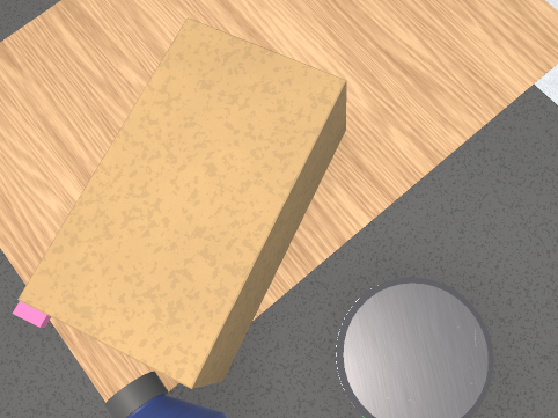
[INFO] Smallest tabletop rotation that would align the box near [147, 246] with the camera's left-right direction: 64°
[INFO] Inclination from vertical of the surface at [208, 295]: 90°
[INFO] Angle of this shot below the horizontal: 72°
